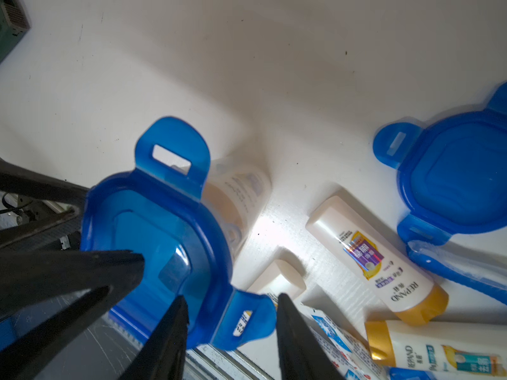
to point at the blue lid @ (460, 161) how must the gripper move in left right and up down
Move the gripper 173 mm to the right and 32 mm up.
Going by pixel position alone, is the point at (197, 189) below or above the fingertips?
In the 2D image, the point at (197, 189) is above the fingertips.
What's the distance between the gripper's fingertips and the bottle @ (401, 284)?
The gap is 163 mm.
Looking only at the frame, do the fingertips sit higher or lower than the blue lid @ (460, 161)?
In the frame, the fingertips appear lower than the blue lid @ (460, 161).
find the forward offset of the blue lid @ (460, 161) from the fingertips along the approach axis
Roughly 89 mm ahead of the tips.
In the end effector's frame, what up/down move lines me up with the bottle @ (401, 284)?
The up/down offset of the bottle @ (401, 284) from the tool axis, in the gripper's own frame, is 57 mm down.
